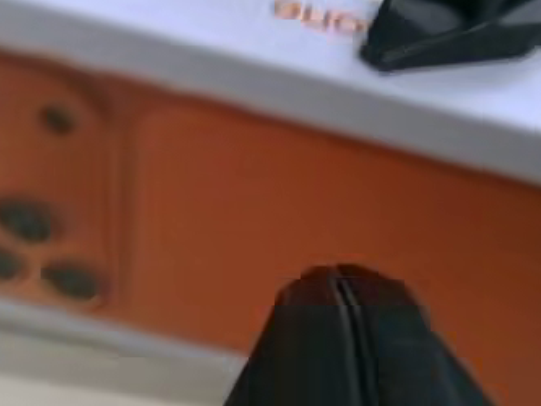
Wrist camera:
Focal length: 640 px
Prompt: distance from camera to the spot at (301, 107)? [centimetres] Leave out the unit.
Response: 11.0

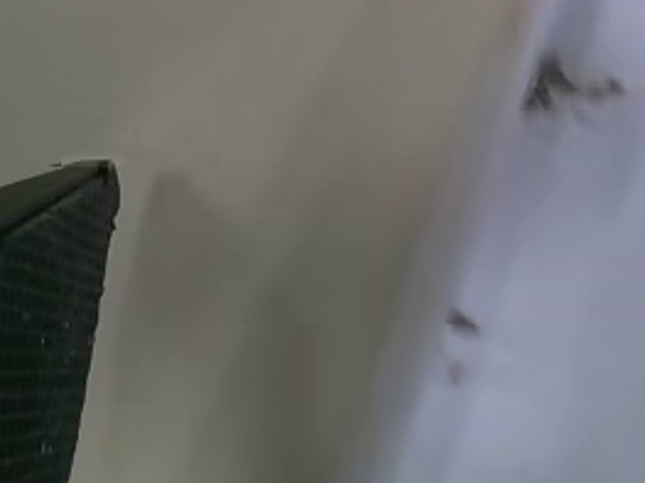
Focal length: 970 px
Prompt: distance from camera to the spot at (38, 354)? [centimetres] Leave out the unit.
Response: 8.1

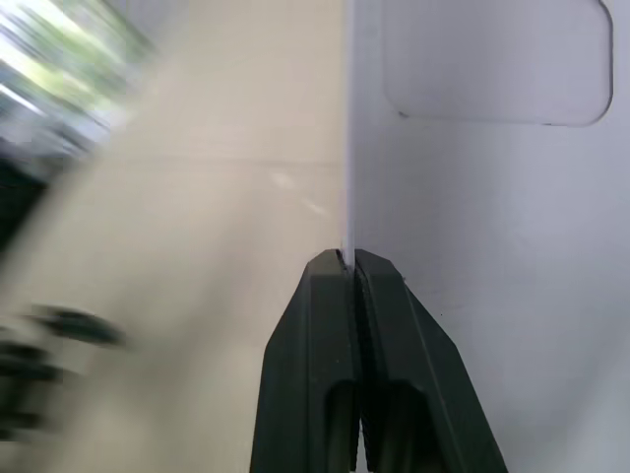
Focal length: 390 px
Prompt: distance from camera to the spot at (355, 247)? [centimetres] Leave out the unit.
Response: 10.0

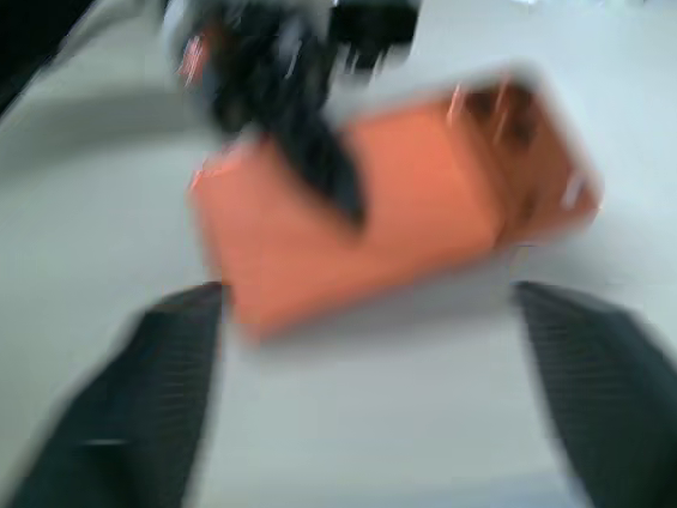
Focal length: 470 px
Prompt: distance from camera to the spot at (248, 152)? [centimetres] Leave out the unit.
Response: 20.1

